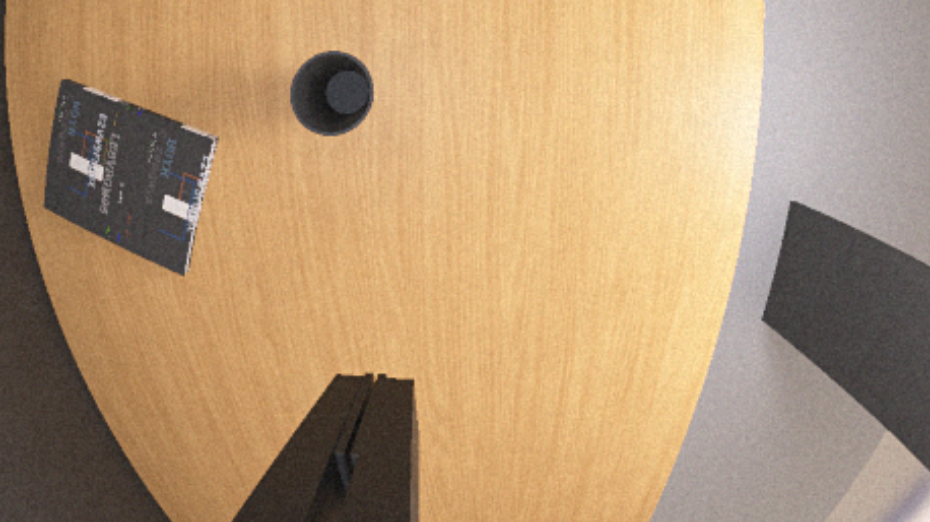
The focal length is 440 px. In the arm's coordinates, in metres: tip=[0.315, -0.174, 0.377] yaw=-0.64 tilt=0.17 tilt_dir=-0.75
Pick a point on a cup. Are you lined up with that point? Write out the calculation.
Cup: pixel (331, 94)
Going straight down, the gripper lands at: (406, 156)
Offset right in the picture ≈ -0.072 m
Offset up in the picture ≈ 0.067 m
Picture right, in the arm's axes = (cos(yaw), sin(yaw)) = (cos(-0.64), sin(-0.64)) = (0.802, -0.597)
Picture up, in the arm's axes = (-sin(yaw), cos(yaw)) = (0.597, 0.802)
Move = offset right × picture right + offset up × picture up = -0.072 × (0.802, -0.597) + 0.067 × (0.597, 0.802) = (-0.018, 0.097) m
Target = tip + move = (0.315, -0.174) + (-0.018, 0.097) = (0.297, -0.077) m
Length of the move = √((-0.018)² + 0.097²) = 0.099 m
Lined up (within 0.02 m)? 0.099 ≥ 0.02, so no
